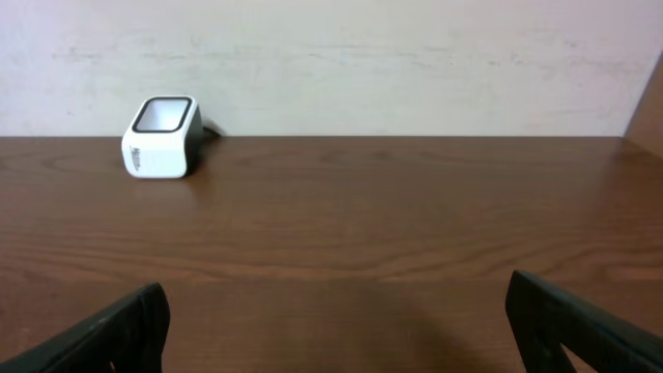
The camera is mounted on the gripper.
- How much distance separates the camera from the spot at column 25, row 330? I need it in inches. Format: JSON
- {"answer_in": 10.6}
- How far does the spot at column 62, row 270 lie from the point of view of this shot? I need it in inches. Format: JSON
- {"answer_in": 12.8}
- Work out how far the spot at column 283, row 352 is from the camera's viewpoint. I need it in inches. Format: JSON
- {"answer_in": 10.0}
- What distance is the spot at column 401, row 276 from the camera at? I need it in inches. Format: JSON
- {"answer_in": 12.6}
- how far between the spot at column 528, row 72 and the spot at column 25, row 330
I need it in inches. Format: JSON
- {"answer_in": 27.5}
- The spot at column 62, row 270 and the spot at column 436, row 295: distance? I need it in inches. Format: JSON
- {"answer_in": 14.1}
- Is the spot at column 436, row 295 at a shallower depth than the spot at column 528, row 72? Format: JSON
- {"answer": true}
